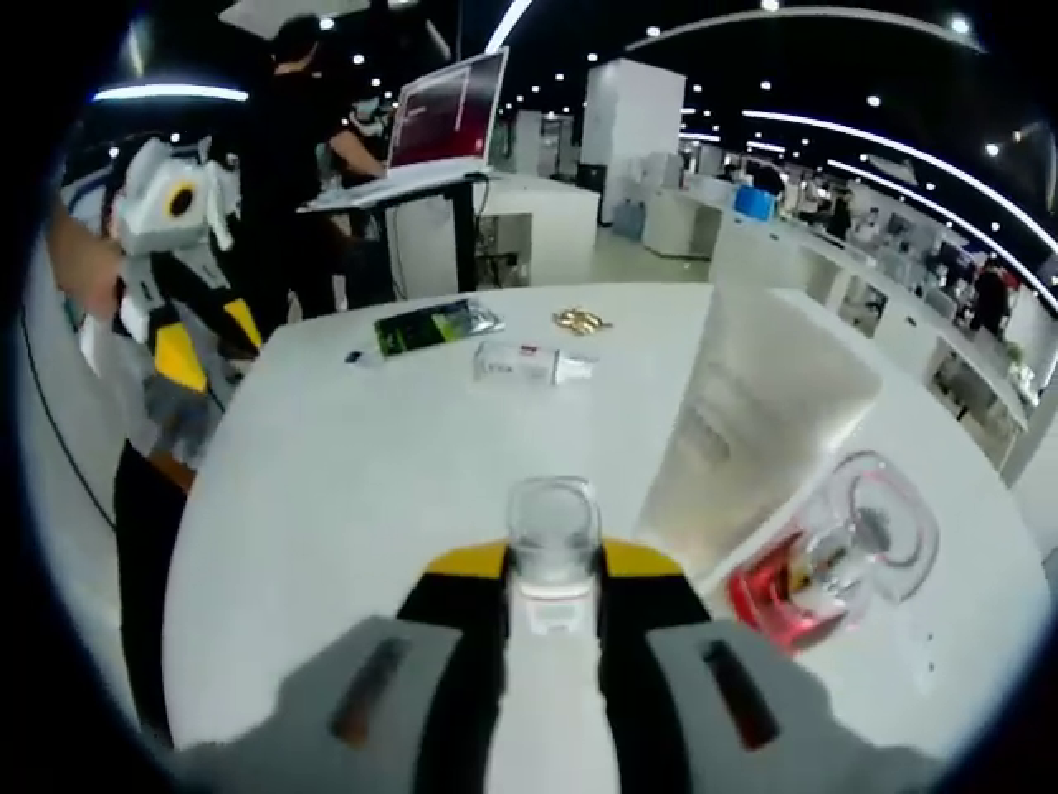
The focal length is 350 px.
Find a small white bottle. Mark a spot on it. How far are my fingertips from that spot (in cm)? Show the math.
Where the fingertips would meet: pixel (581, 529), depth ≈ 12.8 cm
Small white bottle: pixel (498, 359), depth ≈ 34.0 cm
Forward = object depth - fingertip depth = 34.0 - 12.8 = 21.2 cm
Right of the fingertips ≈ -6.5 cm
Down from the fingertips ≈ -8.3 cm
Straight-line distance = √(forward² + right² + down²) = √(21.2² + (-6.5)² + (-8.3)²) = 23.7 cm
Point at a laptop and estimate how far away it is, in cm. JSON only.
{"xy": [447, 111], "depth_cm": 48.6}
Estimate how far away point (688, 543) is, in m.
0.104
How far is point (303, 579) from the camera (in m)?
0.162
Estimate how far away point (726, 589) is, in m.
0.081
